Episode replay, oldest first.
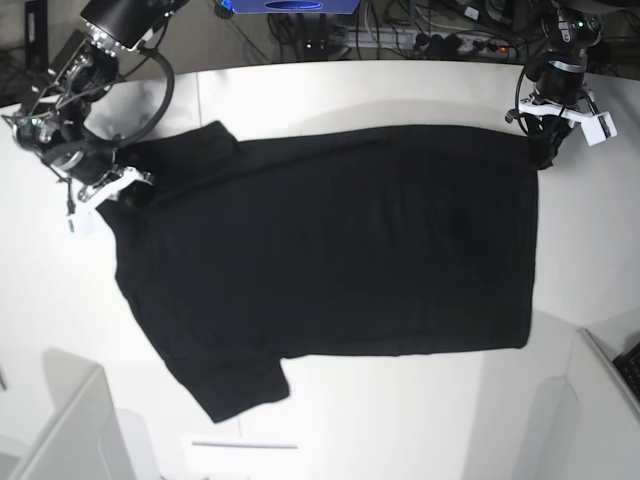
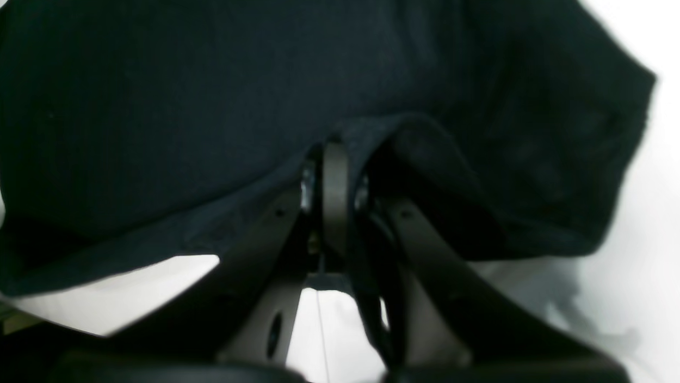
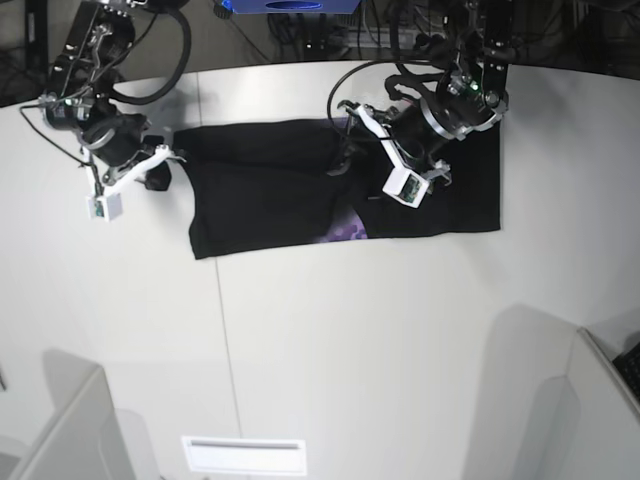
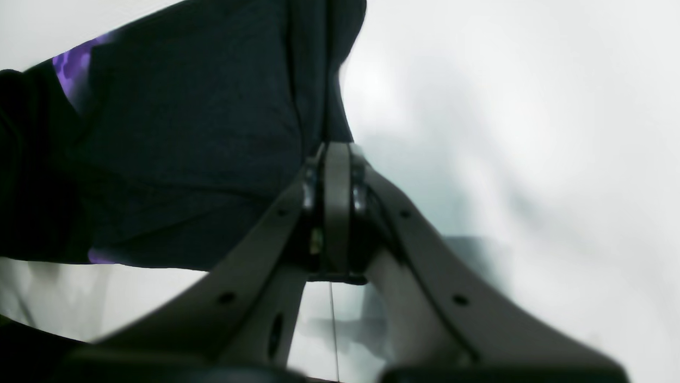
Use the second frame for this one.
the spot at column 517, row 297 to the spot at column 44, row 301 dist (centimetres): 57.8
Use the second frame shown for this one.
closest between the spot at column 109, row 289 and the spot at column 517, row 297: spot at column 517, row 297
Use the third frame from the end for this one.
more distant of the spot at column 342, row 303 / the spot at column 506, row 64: spot at column 342, row 303
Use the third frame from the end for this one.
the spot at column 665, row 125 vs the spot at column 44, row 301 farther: spot at column 44, row 301
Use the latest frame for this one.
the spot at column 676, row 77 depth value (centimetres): 14.0
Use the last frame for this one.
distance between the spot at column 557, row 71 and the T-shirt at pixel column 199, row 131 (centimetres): 21.8
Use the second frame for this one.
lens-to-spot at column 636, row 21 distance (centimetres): 13.7
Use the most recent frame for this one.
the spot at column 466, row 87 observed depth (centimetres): 16.8
